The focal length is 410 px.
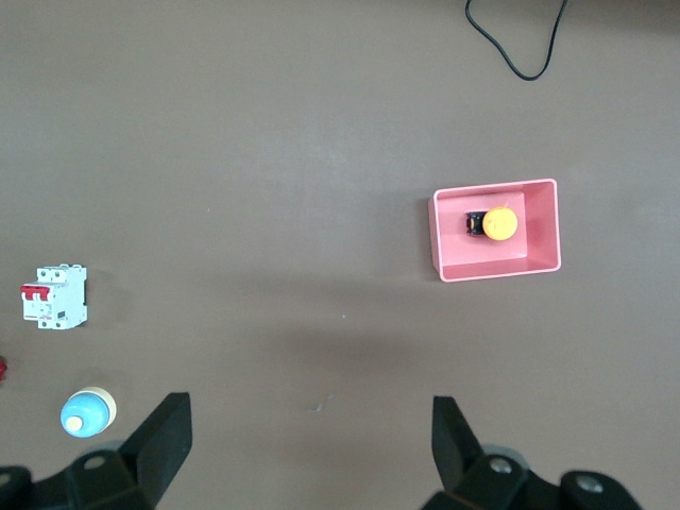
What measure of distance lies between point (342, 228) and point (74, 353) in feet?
1.330

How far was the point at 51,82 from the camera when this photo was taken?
52.6 cm

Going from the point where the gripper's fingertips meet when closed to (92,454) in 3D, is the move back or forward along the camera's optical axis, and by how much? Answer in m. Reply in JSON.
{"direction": "back", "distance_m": 0.055}

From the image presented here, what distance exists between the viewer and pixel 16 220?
0.542 m

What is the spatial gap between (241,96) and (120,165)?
183 millimetres

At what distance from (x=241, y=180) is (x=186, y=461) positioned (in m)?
0.402

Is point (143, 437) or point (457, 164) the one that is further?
point (457, 164)

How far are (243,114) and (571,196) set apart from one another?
44.7cm

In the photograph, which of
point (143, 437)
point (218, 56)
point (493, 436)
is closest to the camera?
point (143, 437)

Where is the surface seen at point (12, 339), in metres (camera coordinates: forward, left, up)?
(0.557, 0.452, -0.113)

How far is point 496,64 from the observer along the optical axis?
1.737 ft

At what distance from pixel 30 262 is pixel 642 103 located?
840 millimetres

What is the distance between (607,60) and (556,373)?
16.66 inches

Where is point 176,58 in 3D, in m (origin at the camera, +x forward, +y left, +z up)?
(0.525, 0.213, 0.255)

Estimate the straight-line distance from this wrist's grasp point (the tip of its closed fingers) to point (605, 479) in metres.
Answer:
0.100

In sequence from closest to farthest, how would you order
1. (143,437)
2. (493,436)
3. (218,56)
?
(143,437)
(218,56)
(493,436)

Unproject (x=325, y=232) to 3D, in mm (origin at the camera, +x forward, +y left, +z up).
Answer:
(548, 23, 33)

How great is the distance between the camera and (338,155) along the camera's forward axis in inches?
21.22

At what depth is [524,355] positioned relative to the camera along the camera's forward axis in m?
0.566

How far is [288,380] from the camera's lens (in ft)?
1.859

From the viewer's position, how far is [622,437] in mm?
577

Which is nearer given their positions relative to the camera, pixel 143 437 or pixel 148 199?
pixel 143 437

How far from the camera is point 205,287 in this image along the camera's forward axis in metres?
0.553

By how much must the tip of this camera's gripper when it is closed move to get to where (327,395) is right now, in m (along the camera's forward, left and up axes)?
(0.405, 0.010, -0.133)

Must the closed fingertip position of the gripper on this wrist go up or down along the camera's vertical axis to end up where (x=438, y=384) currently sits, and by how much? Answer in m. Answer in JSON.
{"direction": "down", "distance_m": 0.117}

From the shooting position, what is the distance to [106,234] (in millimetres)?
545

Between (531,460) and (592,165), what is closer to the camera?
(592,165)
